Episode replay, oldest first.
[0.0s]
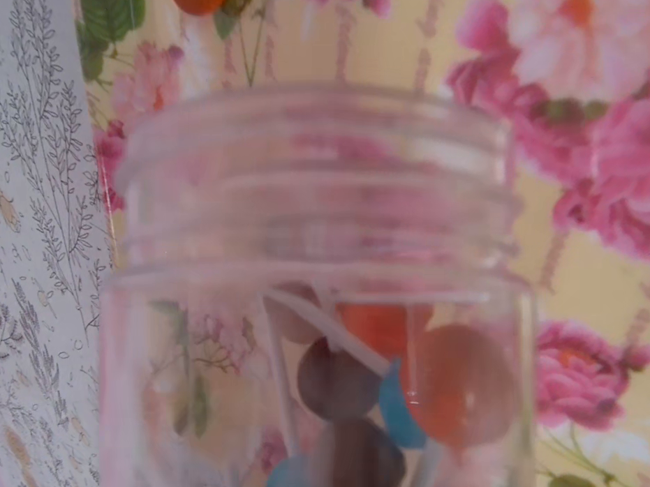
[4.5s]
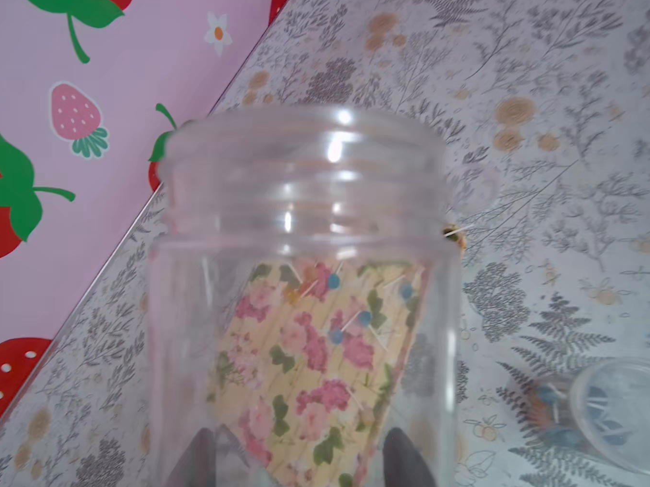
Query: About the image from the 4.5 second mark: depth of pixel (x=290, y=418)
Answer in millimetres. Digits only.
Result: 64
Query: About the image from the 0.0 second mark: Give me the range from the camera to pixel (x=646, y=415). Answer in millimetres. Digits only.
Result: 105
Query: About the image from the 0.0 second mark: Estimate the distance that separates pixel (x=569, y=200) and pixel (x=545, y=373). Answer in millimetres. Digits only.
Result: 41
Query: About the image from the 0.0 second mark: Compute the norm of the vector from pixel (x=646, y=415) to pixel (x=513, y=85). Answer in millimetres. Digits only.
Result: 75
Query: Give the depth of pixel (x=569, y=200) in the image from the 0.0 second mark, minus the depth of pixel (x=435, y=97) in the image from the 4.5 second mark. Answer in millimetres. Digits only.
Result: -346
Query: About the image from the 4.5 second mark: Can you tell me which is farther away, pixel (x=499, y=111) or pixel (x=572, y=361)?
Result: pixel (x=499, y=111)
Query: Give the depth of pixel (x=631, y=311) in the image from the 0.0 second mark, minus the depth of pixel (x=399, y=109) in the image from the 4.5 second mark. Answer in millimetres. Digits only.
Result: -357
